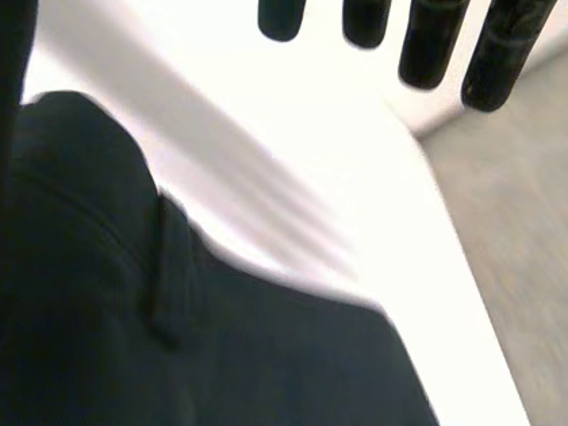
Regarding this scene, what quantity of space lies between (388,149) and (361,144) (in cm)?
9.6

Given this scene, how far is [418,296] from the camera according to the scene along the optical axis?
518mm

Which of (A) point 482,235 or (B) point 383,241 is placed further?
(A) point 482,235

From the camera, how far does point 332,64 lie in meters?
0.702

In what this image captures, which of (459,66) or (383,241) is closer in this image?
(383,241)

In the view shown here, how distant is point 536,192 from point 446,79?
0.729 ft

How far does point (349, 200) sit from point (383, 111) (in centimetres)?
32.8

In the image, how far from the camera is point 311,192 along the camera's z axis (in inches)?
17.48

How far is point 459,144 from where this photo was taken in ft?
2.744

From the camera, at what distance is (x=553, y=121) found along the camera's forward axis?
74.4cm

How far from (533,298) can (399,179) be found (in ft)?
0.701

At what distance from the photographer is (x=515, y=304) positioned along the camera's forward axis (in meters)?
0.655

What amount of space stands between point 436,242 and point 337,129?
0.647 feet

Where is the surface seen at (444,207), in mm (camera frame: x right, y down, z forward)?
(232, -8, 781)

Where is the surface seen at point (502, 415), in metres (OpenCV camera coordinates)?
(0.217, 0.202, 0.531)

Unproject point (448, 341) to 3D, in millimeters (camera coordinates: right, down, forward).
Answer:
(159, 124, 518)

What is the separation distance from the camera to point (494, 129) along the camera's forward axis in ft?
2.648

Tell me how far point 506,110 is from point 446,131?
9.5 cm

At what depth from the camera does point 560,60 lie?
0.786 metres

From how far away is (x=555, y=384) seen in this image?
1.911ft
